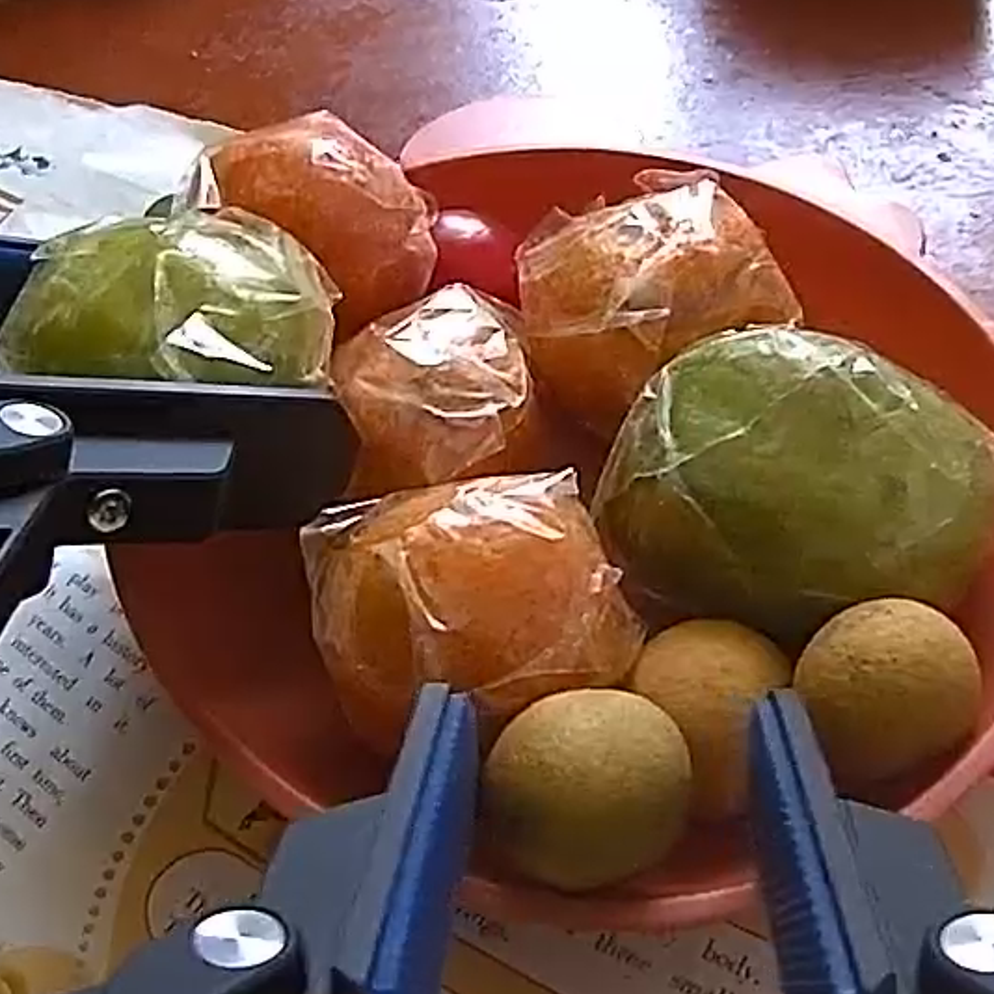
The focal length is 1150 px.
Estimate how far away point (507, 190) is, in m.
0.216
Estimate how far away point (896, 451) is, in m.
0.145
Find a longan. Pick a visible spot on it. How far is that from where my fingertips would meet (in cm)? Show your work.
Where the fingertips would meet: at (616, 759), depth ≈ 12.9 cm
Longan: at (589, 792), depth ≈ 12.1 cm
Forward = object depth − fingertip depth = 12.1 − 12.9 = -0.8 cm
Right of the fingertips ≈ -0.3 cm
Down from the fingertips ≈ 0.2 cm
Distance = √(forward² + right² + down²) = √((-0.8)² + (-0.3)² + 0.2²) = 0.9 cm
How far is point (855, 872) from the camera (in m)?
0.083
